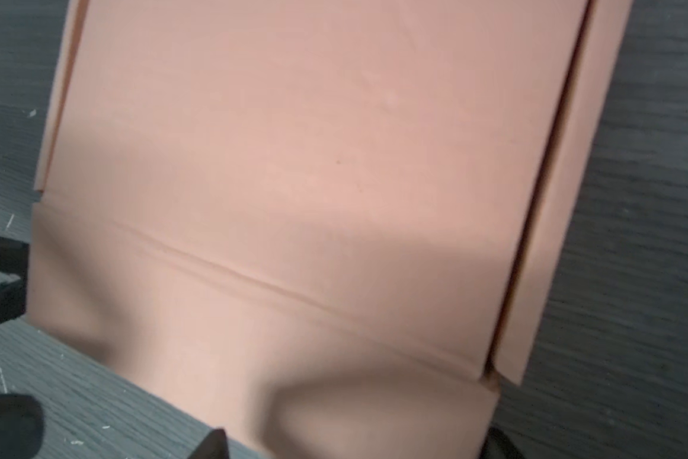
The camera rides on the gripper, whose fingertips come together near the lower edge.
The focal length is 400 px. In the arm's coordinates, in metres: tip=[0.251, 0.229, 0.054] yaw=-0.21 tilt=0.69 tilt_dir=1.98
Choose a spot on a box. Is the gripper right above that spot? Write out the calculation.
Box: at (342, 37)
Going straight down, the gripper lands at: (350, 448)
Error right in the image: about 0.001 m
Error up in the image: about 0.091 m
Image right, in the arm's axes = (cos(yaw), sin(yaw)) = (cos(-0.21), sin(-0.21)) = (0.978, -0.208)
Image up, in the arm's axes = (-sin(yaw), cos(yaw)) = (0.208, 0.978)
Move = error right * image right + error up * image up = 0.001 * (0.978, -0.208) + 0.091 * (0.208, 0.978) = (0.020, 0.089) m
Goal = tip + move = (0.251, 0.229) + (0.020, 0.089) = (0.271, 0.318) m
Distance to move = sqrt(0.020^2 + 0.089^2) = 0.091 m
Lined up (within 0.02 m)? 0.091 >= 0.02, so no
